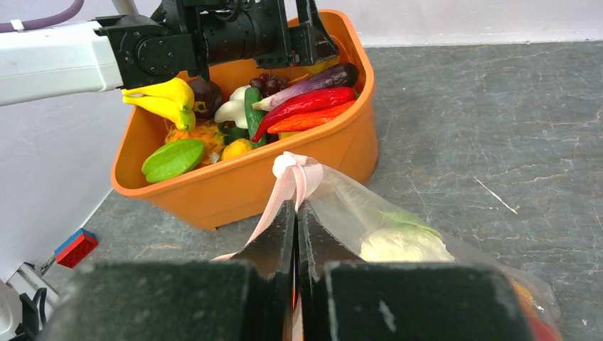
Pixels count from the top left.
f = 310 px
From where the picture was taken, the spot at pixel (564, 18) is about 494 mm away.
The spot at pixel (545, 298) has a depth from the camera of 317 mm.
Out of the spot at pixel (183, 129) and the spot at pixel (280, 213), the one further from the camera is the spot at pixel (183, 129).
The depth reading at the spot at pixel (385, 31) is 652 mm.
